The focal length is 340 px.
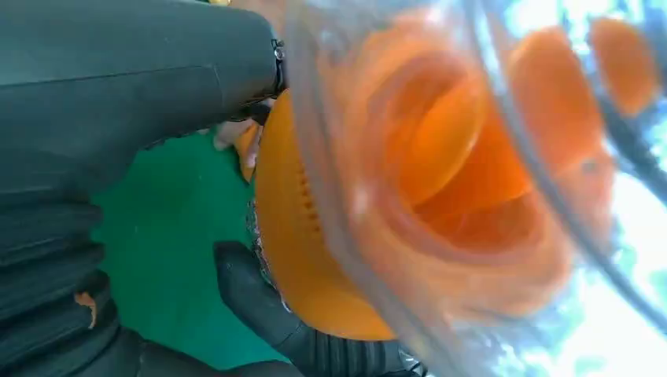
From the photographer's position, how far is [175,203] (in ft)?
0.96

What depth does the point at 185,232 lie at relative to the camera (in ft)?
0.98

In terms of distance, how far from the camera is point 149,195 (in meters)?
0.27

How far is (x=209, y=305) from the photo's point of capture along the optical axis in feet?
1.00

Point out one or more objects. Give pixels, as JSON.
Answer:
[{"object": "bottle", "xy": [315, 260]}]

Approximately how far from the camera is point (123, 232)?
0.25 metres

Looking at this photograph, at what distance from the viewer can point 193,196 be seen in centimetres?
31.3
